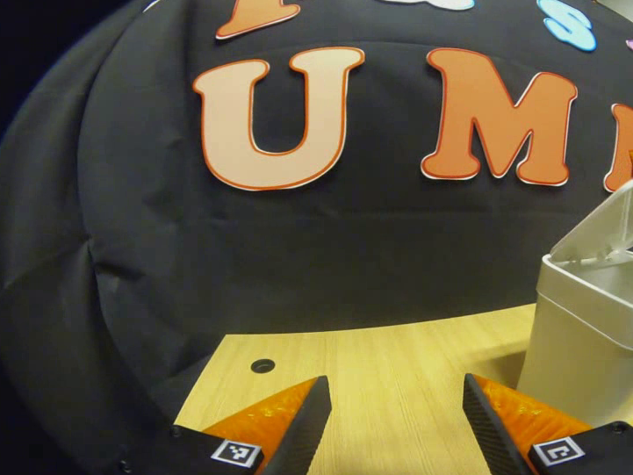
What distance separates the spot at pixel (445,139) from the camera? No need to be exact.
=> About 17 inches
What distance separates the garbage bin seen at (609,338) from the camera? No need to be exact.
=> About 5 inches
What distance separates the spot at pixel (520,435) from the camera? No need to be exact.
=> About 2 inches
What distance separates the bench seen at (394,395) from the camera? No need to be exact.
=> About 16 inches
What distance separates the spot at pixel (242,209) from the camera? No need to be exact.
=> About 20 inches
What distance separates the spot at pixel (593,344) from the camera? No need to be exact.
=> About 6 inches
